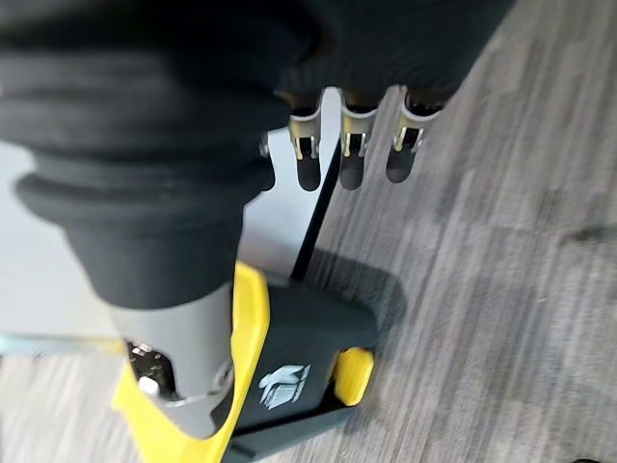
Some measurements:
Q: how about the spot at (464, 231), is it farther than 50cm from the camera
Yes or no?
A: Yes
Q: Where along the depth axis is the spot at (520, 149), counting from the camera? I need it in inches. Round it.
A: 23in
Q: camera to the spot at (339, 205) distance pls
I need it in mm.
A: 830mm
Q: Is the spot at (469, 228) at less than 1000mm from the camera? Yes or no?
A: Yes
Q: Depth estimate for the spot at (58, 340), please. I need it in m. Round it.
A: 0.48m
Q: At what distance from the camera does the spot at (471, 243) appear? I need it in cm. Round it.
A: 60cm
